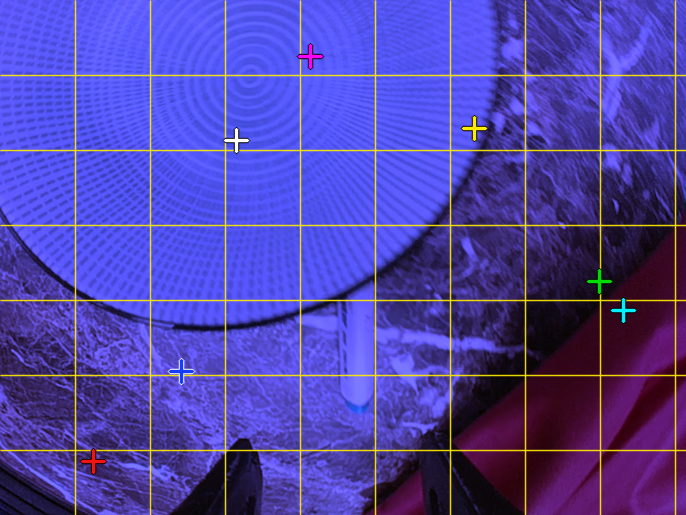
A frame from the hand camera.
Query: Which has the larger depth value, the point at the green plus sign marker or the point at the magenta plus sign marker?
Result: That's the point at the green plus sign marker.
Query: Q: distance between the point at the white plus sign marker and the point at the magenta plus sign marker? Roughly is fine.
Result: About 3 cm.
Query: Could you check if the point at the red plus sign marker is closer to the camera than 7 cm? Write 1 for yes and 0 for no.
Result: 0
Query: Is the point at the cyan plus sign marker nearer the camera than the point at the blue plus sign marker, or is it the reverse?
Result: Should be the point at the cyan plus sign marker.
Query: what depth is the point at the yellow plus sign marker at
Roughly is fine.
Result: About 6 cm.
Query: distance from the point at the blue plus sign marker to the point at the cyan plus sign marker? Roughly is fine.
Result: My estimate is 17 cm.
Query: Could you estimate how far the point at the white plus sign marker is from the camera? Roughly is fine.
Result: The camera is 10 cm from the point at the white plus sign marker.
